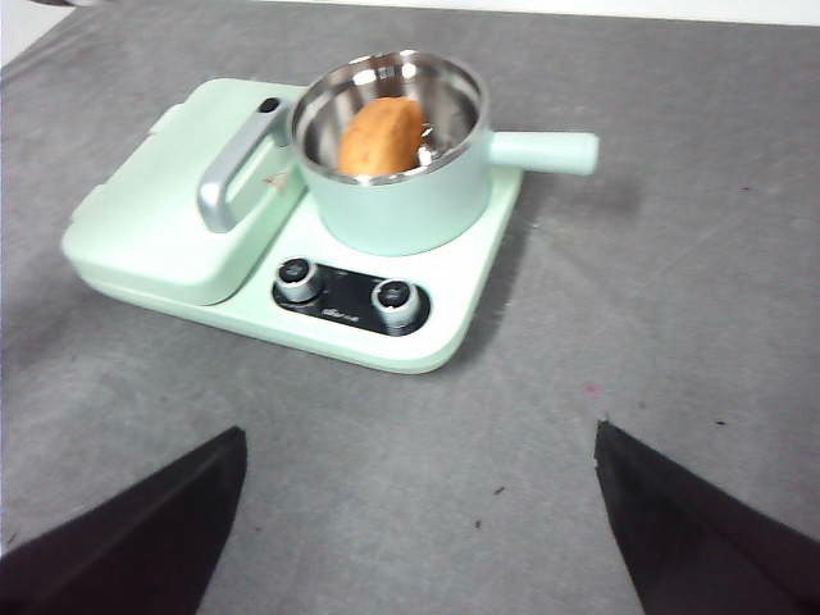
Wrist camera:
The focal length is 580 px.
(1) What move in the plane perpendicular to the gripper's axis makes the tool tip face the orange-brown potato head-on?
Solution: Correction is 3.1 cm to the left and 3.4 cm up.
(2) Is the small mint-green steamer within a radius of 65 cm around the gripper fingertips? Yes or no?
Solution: yes
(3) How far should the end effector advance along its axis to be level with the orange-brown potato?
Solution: That'd be 34.6 cm.
